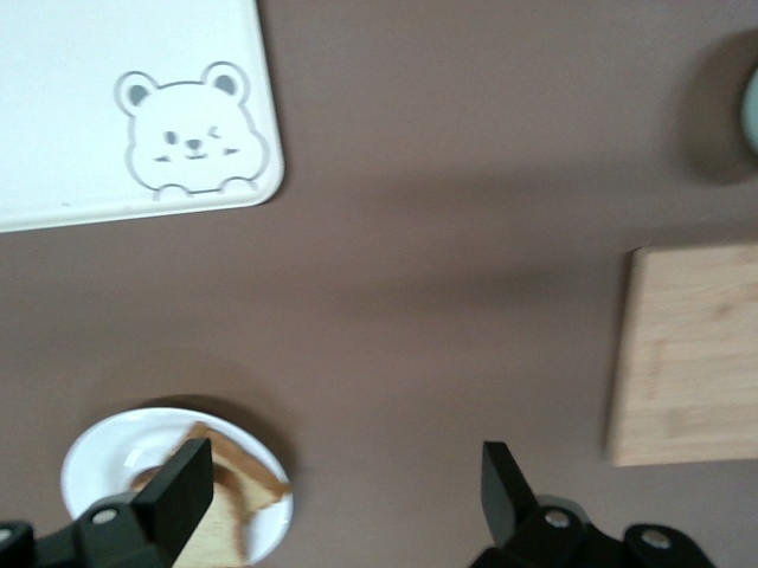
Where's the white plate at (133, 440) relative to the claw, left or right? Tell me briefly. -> Left, judging by the image.
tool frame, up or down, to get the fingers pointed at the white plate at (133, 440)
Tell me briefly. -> The gripper should go down.
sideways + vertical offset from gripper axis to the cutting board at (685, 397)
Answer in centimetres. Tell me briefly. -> It's 31.7 cm to the right and 8.5 cm down.
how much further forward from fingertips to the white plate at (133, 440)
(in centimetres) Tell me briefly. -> 28.7 cm ahead.
